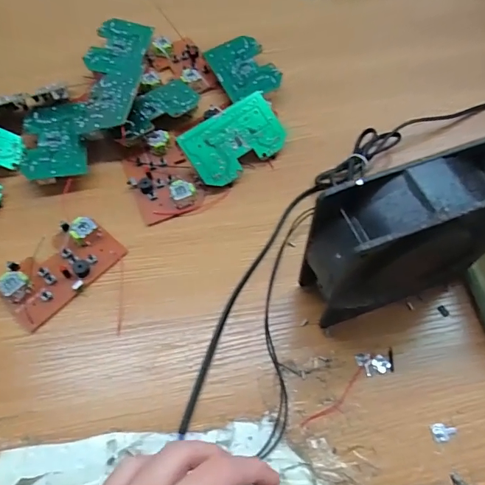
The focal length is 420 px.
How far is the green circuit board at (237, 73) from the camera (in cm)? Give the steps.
Edge pixels: (232, 38), (266, 93)
Real size ≈ 6.5 cm
Apparent size = √((266 - 232)² + (93 - 38)²) = 65 px
Depth = focal length × real size / apparent size = 420 × 6.5 / 65 = 42.0 cm
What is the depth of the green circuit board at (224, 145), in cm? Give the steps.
Edge pixels: (192, 167), (276, 115)
Real size ≈ 8.7 cm
Apparent size = √((276 - 192)² + (167 - 115)²) = 99 px
Depth = focal length × real size / apparent size = 420 × 8.7 / 99 = 36.9 cm
